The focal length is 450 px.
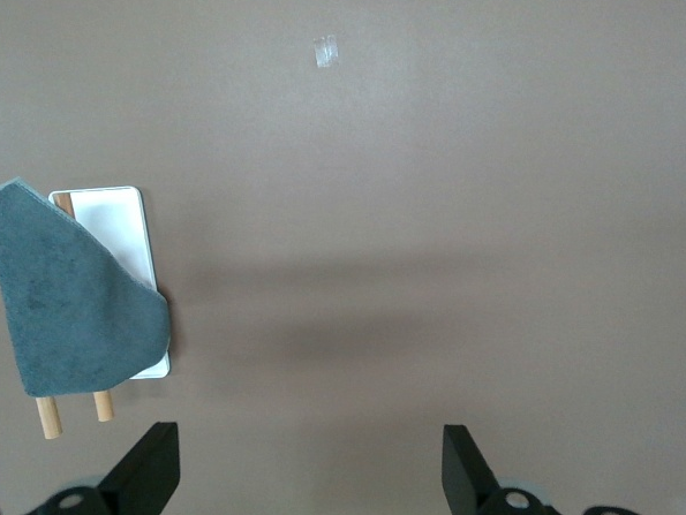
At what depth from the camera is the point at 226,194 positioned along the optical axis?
51.7 centimetres

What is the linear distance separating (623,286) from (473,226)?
0.652ft

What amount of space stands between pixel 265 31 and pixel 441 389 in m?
0.468

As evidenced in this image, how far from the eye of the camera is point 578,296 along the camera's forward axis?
0.537 m

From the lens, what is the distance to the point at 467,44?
0.480m

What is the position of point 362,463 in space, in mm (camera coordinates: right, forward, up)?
(26, 589, -275)

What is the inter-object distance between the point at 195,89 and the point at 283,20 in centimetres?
12.1

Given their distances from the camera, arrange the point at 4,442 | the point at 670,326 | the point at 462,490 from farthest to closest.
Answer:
the point at 4,442, the point at 670,326, the point at 462,490

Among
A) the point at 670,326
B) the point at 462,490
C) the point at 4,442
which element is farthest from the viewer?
the point at 4,442

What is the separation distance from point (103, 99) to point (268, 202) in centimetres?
21.4

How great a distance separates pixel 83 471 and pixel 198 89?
1.730ft

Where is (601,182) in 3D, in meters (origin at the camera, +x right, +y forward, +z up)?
(0.295, 0.509, 0.085)

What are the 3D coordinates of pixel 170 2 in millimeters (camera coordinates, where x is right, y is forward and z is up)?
(-184, 475, 271)

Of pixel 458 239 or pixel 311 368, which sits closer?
pixel 458 239

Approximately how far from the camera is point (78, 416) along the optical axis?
58.1 cm

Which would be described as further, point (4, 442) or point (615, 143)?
point (4, 442)

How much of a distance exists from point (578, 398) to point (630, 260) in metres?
0.184

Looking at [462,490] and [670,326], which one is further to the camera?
[670,326]

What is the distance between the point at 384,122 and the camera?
0.498 m

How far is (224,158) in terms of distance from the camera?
20.02 inches

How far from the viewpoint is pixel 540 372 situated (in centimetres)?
55.9

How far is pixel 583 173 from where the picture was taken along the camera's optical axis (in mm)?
507

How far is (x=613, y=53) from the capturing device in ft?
1.575
